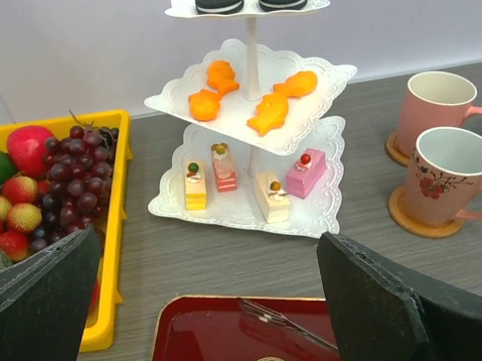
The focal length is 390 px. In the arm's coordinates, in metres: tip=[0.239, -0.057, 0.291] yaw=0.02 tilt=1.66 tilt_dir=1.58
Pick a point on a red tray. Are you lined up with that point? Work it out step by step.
Red tray: pixel (211, 346)
Going straight down, the gripper lands: below the image
Gap right in the image ≈ -0.027 m
Gap up in the image ≈ 0.082 m
Image right, in the arm's axes = (cos(yaw), sin(yaw)) = (cos(0.02), sin(0.02)) = (1.000, 0.020)
Image up, in the arm's axes = (-sin(yaw), cos(yaw)) = (-0.020, 1.000)
Move = gap right × image right + gap up × image up = -0.027 × (1.000, 0.020) + 0.082 × (-0.020, 1.000) = (-0.029, 0.081) m
New position = tip + move = (0.239, -0.057) + (-0.029, 0.081) = (0.210, 0.024) m
Distance to move = √((-0.029)² + 0.081²) = 0.086 m
Lined up (within 0.02 m)? 0.086 ≥ 0.02, so no
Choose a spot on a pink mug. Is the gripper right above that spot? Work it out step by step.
Pink mug: pixel (453, 161)
Going straight down, the gripper lands: below the image
Gap right in the image ≈ 0.265 m
Gap up in the image ≈ 0.255 m
Image right, in the arm's axes = (cos(yaw), sin(yaw)) = (cos(0.02), sin(0.02)) = (1.000, 0.020)
Image up, in the arm's axes = (-sin(yaw), cos(yaw)) = (-0.020, 1.000)
Move = gap right × image right + gap up × image up = 0.265 × (1.000, 0.020) + 0.255 × (-0.020, 1.000) = (0.260, 0.260) m
New position = tip + move = (0.239, -0.057) + (0.260, 0.260) = (0.499, 0.203) m
Distance to move = √(0.260² + 0.260²) = 0.368 m
Lined up (within 0.02 m)? 0.368 ≥ 0.02, so no
